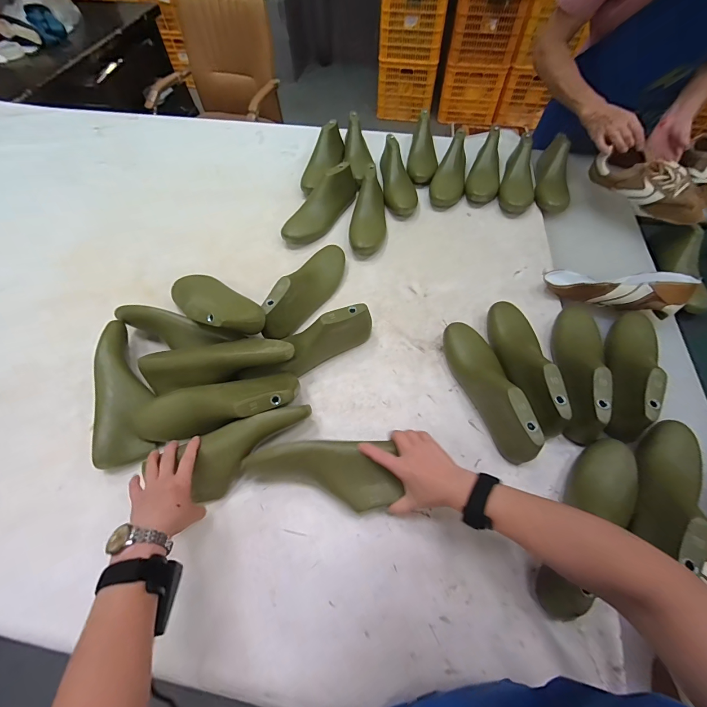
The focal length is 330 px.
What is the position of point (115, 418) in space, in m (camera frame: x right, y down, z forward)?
(-0.392, 0.107, 0.548)

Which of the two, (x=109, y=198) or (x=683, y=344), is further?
(x=109, y=198)

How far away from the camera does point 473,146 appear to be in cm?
100.0

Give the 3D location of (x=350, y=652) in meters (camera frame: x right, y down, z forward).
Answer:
(-0.003, 0.388, 0.431)

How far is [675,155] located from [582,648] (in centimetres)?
99.5

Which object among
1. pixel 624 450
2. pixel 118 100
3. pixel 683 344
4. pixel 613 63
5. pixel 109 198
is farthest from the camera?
pixel 118 100

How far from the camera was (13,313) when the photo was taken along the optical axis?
2.405ft

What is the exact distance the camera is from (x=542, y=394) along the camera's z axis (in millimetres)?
529

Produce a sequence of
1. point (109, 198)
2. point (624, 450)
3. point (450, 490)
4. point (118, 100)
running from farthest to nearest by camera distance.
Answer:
point (118, 100)
point (109, 198)
point (624, 450)
point (450, 490)

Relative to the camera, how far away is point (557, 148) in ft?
2.850

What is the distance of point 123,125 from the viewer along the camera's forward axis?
3.700ft

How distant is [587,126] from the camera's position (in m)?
0.824

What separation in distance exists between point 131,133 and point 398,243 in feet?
3.268

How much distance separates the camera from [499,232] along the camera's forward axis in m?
0.836

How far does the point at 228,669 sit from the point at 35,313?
793 millimetres

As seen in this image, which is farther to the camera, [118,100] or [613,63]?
[118,100]

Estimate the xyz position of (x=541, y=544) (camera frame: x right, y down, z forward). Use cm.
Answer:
(19.6, 20.0, 34.7)

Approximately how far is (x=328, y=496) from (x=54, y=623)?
1.370 ft

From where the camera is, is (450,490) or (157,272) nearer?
(450,490)

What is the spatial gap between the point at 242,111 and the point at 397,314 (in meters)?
1.799

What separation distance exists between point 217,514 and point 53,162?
4.022ft

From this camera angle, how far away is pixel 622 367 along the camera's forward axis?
574 millimetres

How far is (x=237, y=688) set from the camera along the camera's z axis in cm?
42.2
